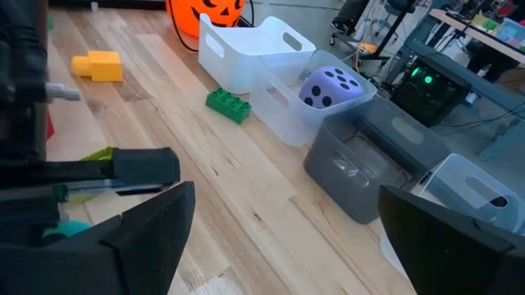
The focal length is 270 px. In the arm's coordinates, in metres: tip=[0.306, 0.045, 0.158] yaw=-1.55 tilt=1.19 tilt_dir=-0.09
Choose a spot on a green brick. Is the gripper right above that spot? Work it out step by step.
Green brick: at (223, 102)
Going straight down, the gripper lands: below the image
Gap right in the image ≈ -0.030 m
Gap up in the image ≈ 0.276 m
Image right, in the arm's axes = (cos(yaw), sin(yaw)) = (cos(-1.55), sin(-1.55)) = (0.021, -1.000)
Image up, in the arm's axes = (-sin(yaw), cos(yaw)) = (1.000, 0.021)
Move = gap right * image right + gap up * image up = -0.030 * (0.021, -1.000) + 0.276 * (1.000, 0.021) = (0.275, 0.036) m
New position = tip + move = (0.306, 0.045) + (0.275, 0.036) = (0.581, 0.081) m
Length of the move = sqrt(0.275^2 + 0.036^2) = 0.277 m
Lined up (within 0.02 m)? 0.277 >= 0.02, so no
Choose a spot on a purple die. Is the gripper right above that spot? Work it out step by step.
Purple die: at (330, 87)
Going straight down, the gripper lands: below the image
Gap right in the image ≈ 0.126 m
Gap up in the image ≈ 0.305 m
Image right, in the arm's axes = (cos(yaw), sin(yaw)) = (cos(-1.55), sin(-1.55)) = (0.021, -1.000)
Image up, in the arm's axes = (-sin(yaw), cos(yaw)) = (1.000, 0.021)
Move = gap right * image right + gap up * image up = 0.126 * (0.021, -1.000) + 0.305 * (1.000, 0.021) = (0.308, -0.120) m
New position = tip + move = (0.306, 0.045) + (0.308, -0.120) = (0.614, -0.075) m
Length of the move = sqrt(0.308^2 + (-0.120)^2) = 0.331 m
Lined up (within 0.02 m)? 0.331 >= 0.02, so no
